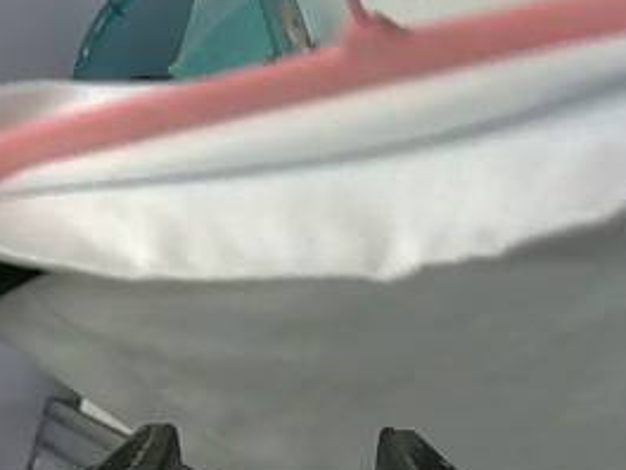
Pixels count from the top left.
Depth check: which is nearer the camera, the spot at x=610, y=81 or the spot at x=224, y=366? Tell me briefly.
That's the spot at x=610, y=81.
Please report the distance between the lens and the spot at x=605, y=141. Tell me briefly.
Somewhere near 19.7 centimetres.
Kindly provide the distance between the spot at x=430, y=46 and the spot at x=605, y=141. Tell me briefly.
Close to 4.2 centimetres.
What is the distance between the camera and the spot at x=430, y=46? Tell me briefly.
20.6 centimetres.
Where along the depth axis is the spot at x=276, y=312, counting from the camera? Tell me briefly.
The depth is 26.8 centimetres.
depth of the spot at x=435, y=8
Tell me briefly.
I'd say 71.8 centimetres.
